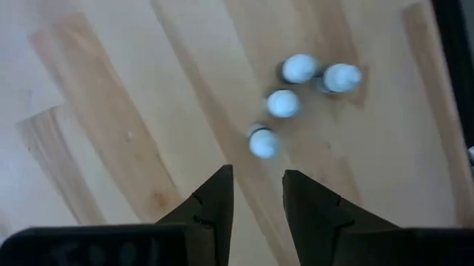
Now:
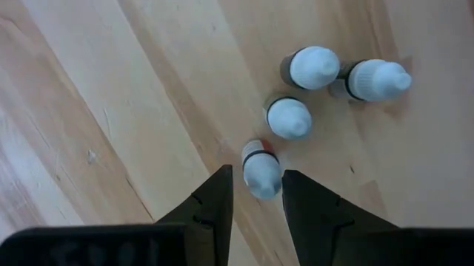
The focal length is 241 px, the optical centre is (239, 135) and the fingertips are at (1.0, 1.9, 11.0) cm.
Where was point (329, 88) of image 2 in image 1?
[310, 83]
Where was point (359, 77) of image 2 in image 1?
[329, 76]
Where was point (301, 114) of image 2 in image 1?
[291, 101]
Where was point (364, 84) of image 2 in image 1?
[332, 81]
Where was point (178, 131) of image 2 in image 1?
[199, 115]
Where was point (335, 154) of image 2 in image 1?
[315, 134]
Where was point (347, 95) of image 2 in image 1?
[323, 88]
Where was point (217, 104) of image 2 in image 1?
[228, 95]
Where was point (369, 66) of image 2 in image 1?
[336, 68]
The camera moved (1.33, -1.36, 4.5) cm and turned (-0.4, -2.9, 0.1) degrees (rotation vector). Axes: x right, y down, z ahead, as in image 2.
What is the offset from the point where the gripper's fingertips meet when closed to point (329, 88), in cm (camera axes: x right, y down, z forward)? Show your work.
Match in image 1: (310, 83)
Lens distortion: small
With the camera's turn undone = (310, 83) rotated by (0.4, 2.9, -0.1) degrees = (323, 80)
Shift in y = 80 - 88 = -8 px, too small to triangulate
Depth ~ 13.2 cm
Right of the camera = (x - centre x) * depth / focal length = (329 - 239) * 13.2 / 241 = 4.9 cm
Down from the camera = (y - centre y) * depth / focal length = (88 - 135) * 13.2 / 241 = -2.6 cm
Offset = (right, down, depth) - fingertips = (4.9, -2.6, 13.2) - (1.0, 1.9, 11.0) = (3.9, -4.5, 2.2) cm
Would the fingertips close on that exact spot? no
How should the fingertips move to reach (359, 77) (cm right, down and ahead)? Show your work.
Match in image 1: (329, 76)
Lens distortion: small
With the camera's turn undone = (329, 76) rotated by (0.4, 2.9, -0.1) degrees = (343, 73)
Shift in x = 343 - 359 = -16 px
Pixels from centre = 343 - 239 = 104 px
Depth = (focal length * move right - pixels from centre * move ahead) / shift = (241 * 1.33 - 104 * 4.5) / (-16) = (320.53 - 468) / (-16) = -147.47 / (-16) = 9.2 cm
Right of the camera = (x - centre x) * depth / focal length = (359 - 239) * 9.2 / 241 = 4.6 cm
Down from the camera = (y - centre y) * depth / focal length = (77 - 135) * 9.2 / 241 = -2.2 cm
Offset = (right, down, depth) - fingertips = (4.6, -2.2, 9.2) - (1.0, 1.9, 11.0) = (3.6, -4.1, -1.8) cm
Would the fingertips close on that exact spot? no
